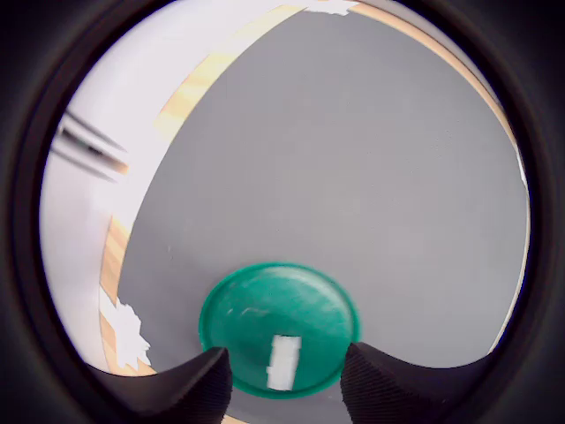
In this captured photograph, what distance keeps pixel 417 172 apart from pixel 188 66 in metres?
0.176

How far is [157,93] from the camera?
126 millimetres

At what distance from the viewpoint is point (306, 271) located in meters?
0.118

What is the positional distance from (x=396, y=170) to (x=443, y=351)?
134 millimetres

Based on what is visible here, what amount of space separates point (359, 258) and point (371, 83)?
0.111 m

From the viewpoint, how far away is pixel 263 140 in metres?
0.130

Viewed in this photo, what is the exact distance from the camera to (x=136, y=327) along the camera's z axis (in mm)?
126

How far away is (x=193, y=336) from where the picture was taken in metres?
0.122

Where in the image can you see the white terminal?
(284,362)

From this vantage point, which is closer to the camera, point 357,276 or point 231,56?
point 357,276

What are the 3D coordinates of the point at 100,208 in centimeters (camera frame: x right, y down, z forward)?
(-13.1, -0.8, 12.1)

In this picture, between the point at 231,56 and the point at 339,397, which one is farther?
the point at 231,56

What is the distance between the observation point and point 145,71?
0.096 m

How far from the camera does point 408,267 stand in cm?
11.6

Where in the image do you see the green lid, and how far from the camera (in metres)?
(256,305), 0.118 metres

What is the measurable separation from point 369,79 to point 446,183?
0.275 feet

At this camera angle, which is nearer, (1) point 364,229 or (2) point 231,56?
(1) point 364,229

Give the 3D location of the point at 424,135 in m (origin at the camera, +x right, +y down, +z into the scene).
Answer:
(0.087, -0.052, 0.122)

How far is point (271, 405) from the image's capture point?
11.0cm
